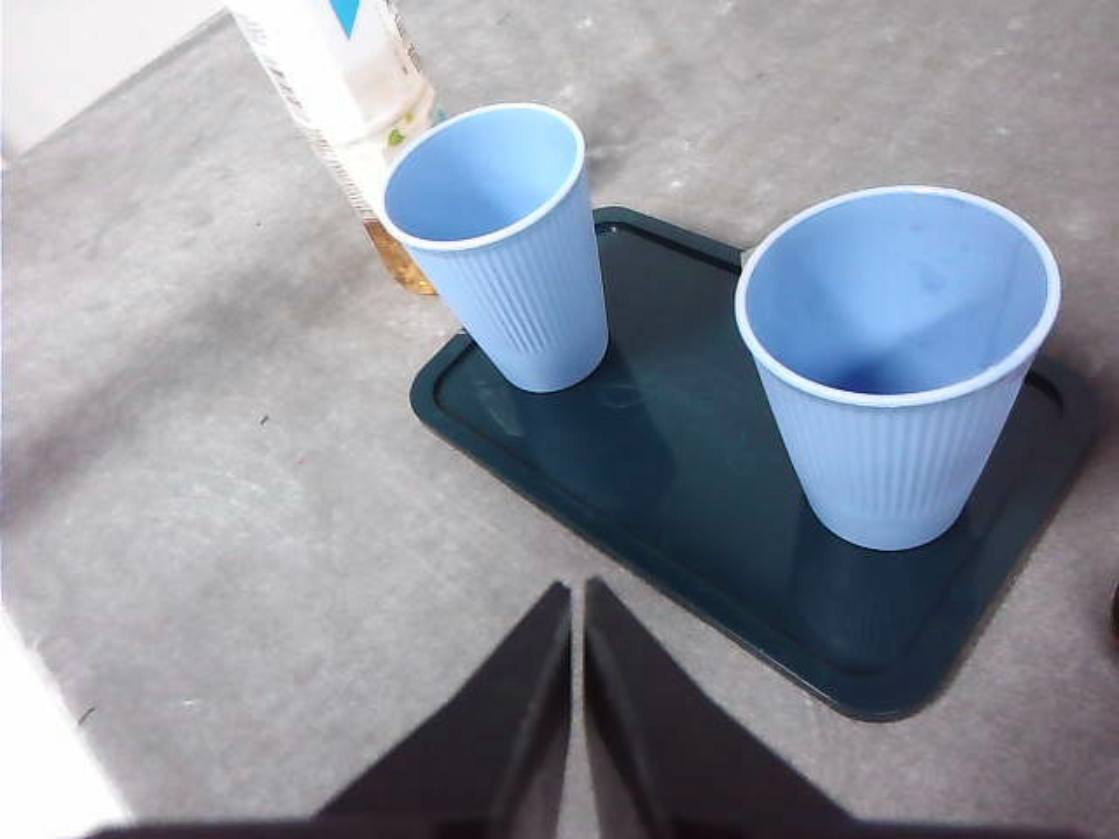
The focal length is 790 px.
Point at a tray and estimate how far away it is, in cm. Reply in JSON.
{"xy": [658, 458], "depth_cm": 33.5}
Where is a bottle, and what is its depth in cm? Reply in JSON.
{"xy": [340, 62], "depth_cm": 33.3}
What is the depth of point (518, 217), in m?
0.35
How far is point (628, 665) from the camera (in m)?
0.09
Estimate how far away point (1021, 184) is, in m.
0.37
